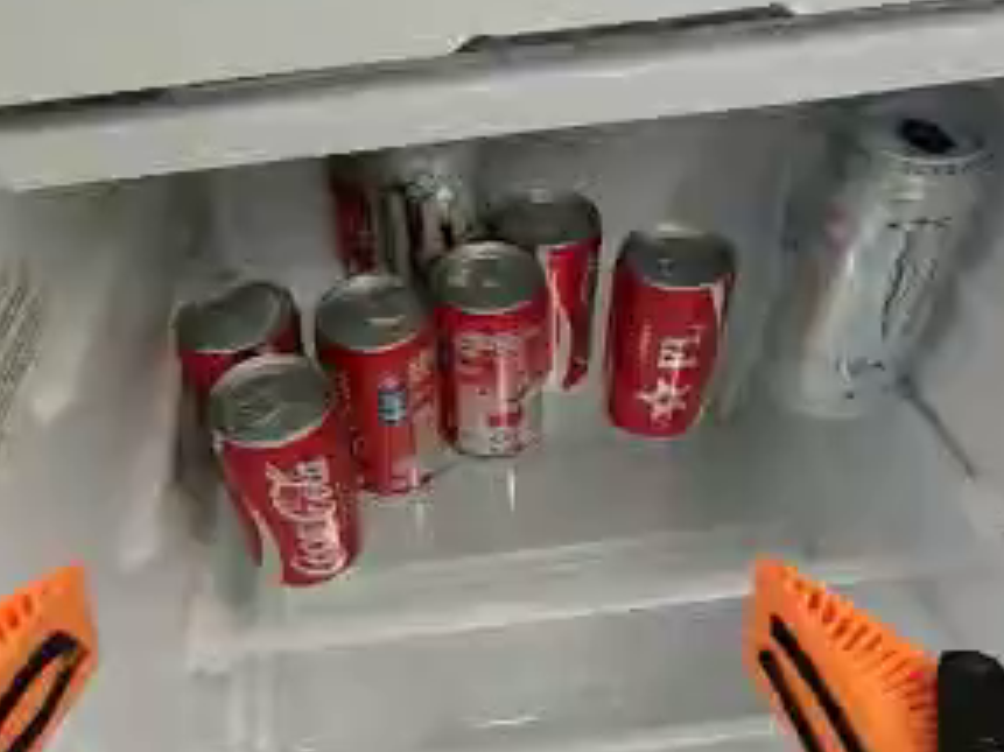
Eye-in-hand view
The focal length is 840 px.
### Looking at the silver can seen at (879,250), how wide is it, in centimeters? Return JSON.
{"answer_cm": 6.6}

